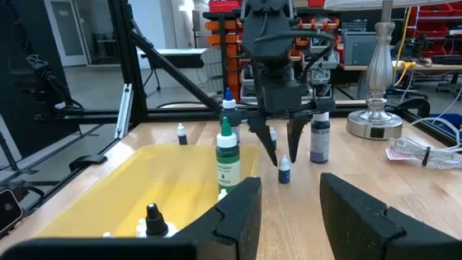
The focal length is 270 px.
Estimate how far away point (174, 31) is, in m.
4.60
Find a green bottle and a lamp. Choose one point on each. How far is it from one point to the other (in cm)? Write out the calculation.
Green bottle: at (228, 151), depth ≈ 36.5 cm
Lamp: at (373, 124), depth ≈ 59.3 cm
Gap in the image plane ≈ 29.5 cm
Depth gap = 59.3 − 36.5 = 22.8 cm
Distance = √(gap in the image plane² + depth gap²) = √(29.5² + 22.8²) = 37.3 cm
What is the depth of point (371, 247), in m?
0.07
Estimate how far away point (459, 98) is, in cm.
345.7
